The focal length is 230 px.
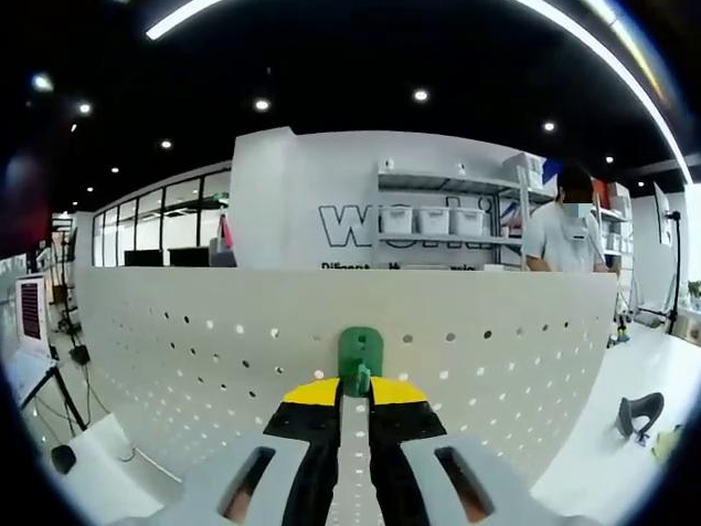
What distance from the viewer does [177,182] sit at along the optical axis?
3.205 meters

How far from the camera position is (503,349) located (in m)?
0.120

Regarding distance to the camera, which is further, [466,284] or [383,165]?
[383,165]

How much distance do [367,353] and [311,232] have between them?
2508mm

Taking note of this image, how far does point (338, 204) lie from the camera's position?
252.6 centimetres

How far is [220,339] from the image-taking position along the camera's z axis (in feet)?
0.448

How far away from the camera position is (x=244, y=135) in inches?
92.29

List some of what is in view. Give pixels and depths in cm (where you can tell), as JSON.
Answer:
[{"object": "hook assembly", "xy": [359, 355], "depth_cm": 12.2}, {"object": "person", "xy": [561, 229]}]

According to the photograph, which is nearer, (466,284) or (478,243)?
(466,284)

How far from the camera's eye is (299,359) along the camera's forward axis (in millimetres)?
132

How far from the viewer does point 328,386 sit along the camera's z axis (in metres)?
0.094

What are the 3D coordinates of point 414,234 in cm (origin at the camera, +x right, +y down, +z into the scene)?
(54.9, -24.4, 195.0)

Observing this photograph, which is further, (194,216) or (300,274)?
(194,216)

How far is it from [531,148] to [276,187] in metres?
3.539

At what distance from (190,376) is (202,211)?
12.797ft

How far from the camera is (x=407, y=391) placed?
9.0cm

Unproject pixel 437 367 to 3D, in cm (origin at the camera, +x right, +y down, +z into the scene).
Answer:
(5.3, 6.3, 12.5)

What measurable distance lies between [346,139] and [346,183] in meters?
0.577
